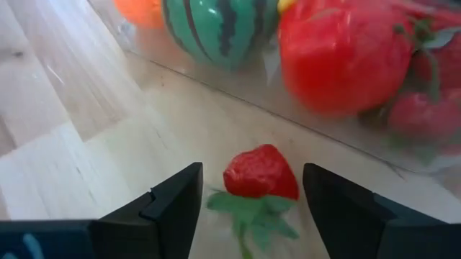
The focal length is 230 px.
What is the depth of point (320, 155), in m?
0.127
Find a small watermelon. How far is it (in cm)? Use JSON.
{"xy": [218, 28], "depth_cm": 10.2}
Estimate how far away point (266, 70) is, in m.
0.147
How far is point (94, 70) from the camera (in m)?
0.157
